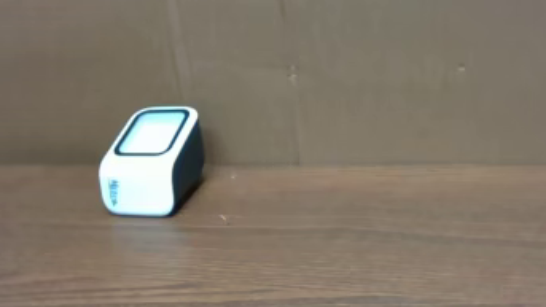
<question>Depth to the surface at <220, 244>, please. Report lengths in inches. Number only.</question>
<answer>19.7</answer>
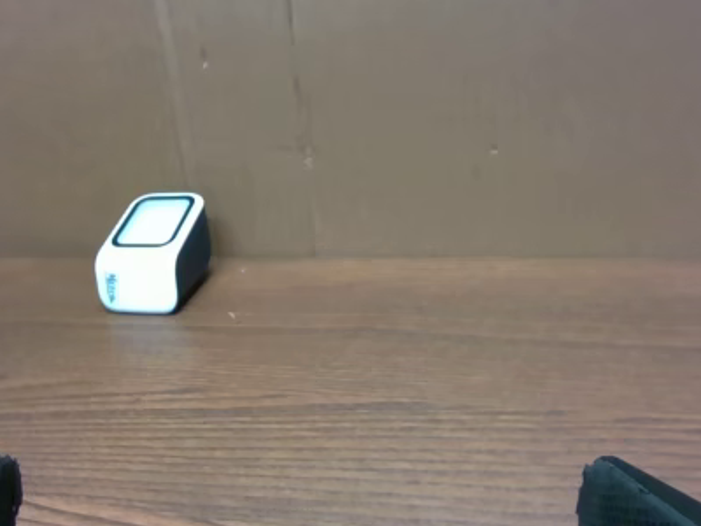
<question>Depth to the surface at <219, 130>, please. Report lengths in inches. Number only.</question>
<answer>24.6</answer>
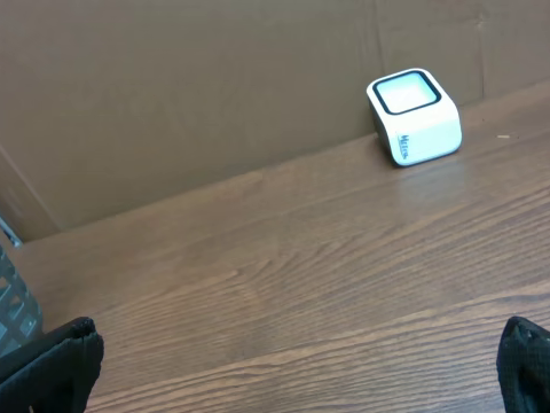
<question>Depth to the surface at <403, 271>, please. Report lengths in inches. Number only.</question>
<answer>13.1</answer>
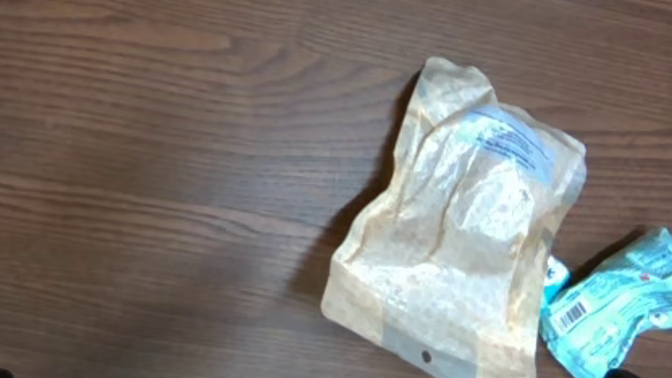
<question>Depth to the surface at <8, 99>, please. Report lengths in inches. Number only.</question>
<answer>13.4</answer>
